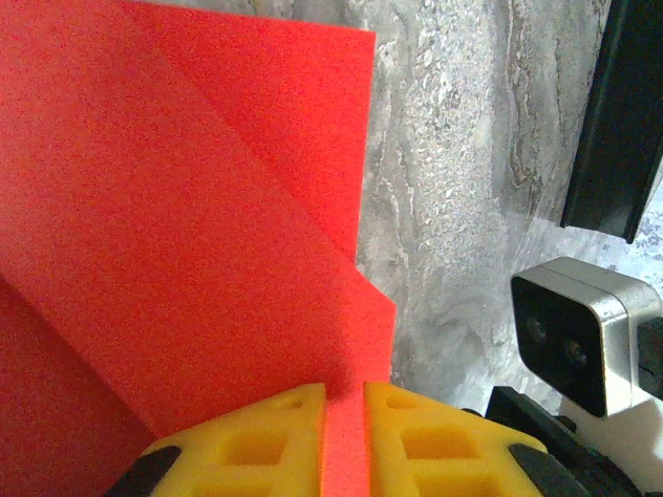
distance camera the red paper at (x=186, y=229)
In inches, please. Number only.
2.4

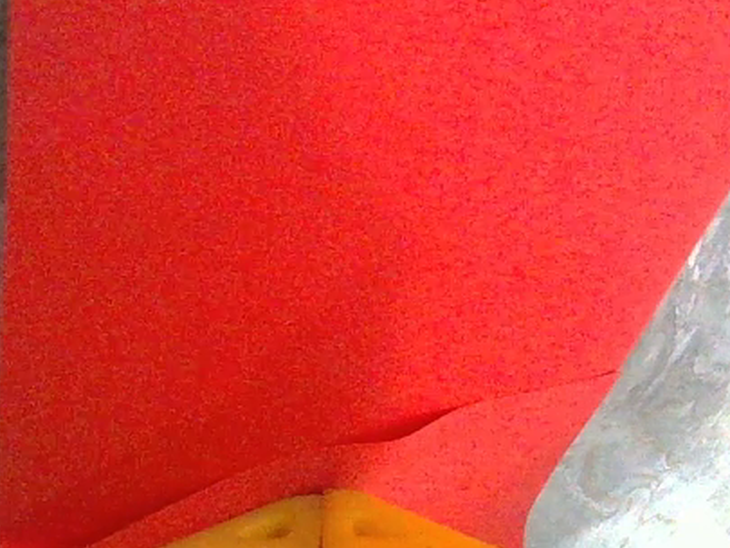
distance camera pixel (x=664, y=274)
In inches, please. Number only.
4.8

